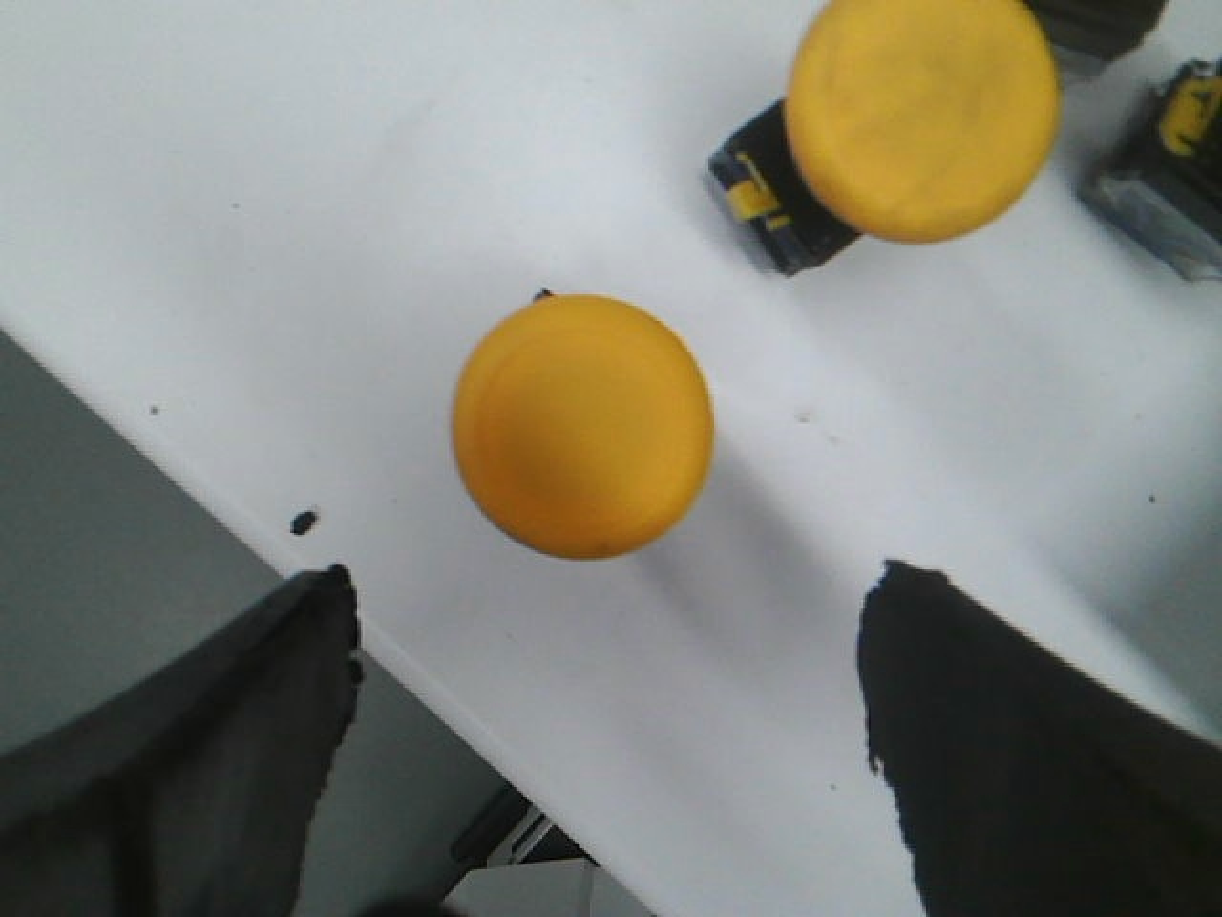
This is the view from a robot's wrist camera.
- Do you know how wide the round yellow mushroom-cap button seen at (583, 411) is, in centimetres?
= 3.7
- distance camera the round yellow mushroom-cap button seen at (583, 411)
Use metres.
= 0.132
